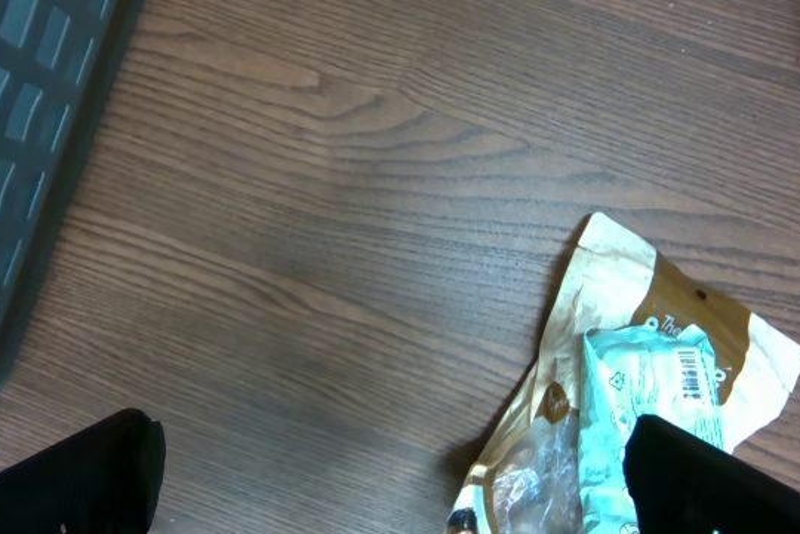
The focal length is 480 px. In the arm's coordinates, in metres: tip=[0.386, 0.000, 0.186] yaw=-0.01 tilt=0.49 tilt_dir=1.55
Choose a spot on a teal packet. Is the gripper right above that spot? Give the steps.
Teal packet: at (648, 370)
Going straight down, the gripper lands at: (383, 334)
Error right in the picture ≈ 0.132 m
Error up in the picture ≈ -0.012 m
Picture right, in the arm's axes = (cos(yaw), sin(yaw)) = (cos(-0.01), sin(-0.01)) = (1.000, -0.010)
Picture up, in the arm's axes = (-sin(yaw), cos(yaw)) = (0.010, 1.000)
Move = error right × picture right + error up × picture up = 0.132 × (1.000, -0.010) + (-0.012) × (0.010, 1.000) = (0.132, -0.013) m
Goal = tip + move = (0.386, 0.000) + (0.132, -0.013) = (0.518, -0.013) m
Distance to move = √(0.132² + (-0.013)²) = 0.133 m
Lined up (within 0.02 m)? 0.133 ≥ 0.02, so no
